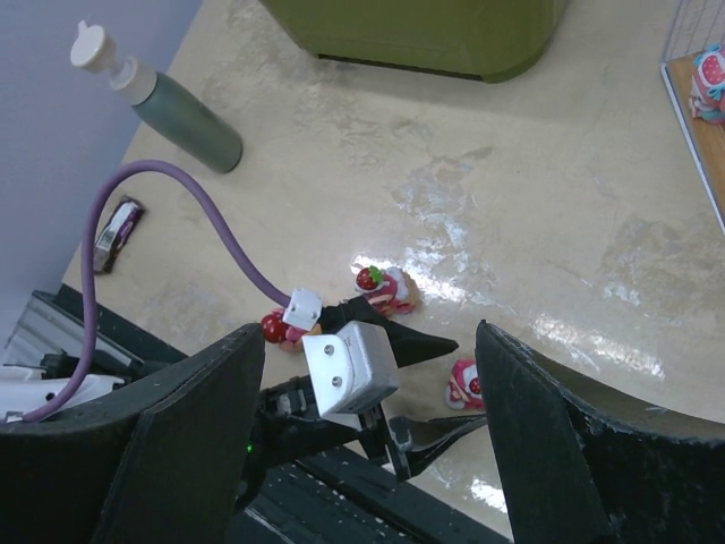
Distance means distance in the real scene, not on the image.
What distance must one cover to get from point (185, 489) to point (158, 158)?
0.694 meters

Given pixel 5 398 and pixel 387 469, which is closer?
pixel 5 398

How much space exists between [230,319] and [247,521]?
0.729ft

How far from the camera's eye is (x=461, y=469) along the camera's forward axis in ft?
1.287

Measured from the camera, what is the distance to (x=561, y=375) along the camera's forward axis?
9.6 cm

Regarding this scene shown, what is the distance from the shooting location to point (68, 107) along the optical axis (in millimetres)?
647

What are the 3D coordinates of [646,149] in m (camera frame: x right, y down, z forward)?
(0.251, -0.119, 0.403)

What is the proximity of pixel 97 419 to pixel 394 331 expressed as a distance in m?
0.291

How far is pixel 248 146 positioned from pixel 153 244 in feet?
0.637

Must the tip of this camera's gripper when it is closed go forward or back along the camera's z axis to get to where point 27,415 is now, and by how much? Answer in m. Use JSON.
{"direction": "forward", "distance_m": 0.112}

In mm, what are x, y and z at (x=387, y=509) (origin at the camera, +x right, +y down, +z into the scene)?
(15, 212, 407)

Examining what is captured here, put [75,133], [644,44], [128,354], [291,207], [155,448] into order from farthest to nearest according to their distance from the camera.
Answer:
[75,133]
[128,354]
[291,207]
[644,44]
[155,448]

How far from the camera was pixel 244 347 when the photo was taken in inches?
5.04

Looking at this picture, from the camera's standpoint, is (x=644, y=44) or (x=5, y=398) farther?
(x=644, y=44)

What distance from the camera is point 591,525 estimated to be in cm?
7.2

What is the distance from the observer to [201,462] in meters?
0.097

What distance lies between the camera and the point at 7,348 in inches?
26.83

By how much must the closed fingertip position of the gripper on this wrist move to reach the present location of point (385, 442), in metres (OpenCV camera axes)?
(0.012, 0.100, 0.172)

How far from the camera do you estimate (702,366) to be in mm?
343

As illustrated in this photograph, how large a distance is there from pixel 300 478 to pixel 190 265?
31.0 centimetres

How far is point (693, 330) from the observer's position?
1.154 feet

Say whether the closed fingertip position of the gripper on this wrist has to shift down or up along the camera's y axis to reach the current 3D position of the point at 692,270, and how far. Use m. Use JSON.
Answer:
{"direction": "up", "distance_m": 0.025}

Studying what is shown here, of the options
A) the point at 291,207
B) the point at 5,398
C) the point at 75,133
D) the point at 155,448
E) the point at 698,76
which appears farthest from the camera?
the point at 75,133

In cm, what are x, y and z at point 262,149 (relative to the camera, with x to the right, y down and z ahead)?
(-14.6, -17.3, 59.4)

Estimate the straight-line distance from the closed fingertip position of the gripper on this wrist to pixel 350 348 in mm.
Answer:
98

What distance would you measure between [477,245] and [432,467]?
21.4 centimetres

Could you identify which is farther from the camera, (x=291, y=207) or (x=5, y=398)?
(x=291, y=207)
